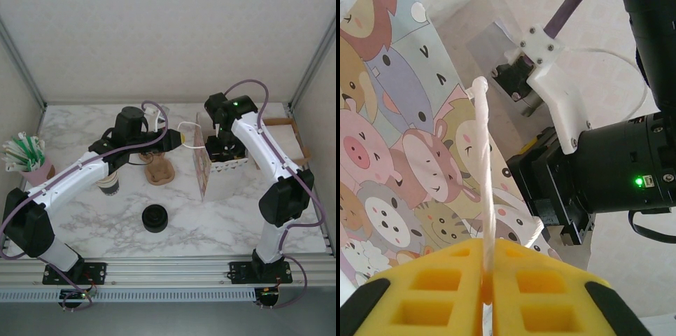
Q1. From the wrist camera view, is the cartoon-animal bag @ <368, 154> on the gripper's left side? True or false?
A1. True.

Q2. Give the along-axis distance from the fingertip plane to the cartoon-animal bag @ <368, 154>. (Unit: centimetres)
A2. 10.7 cm.

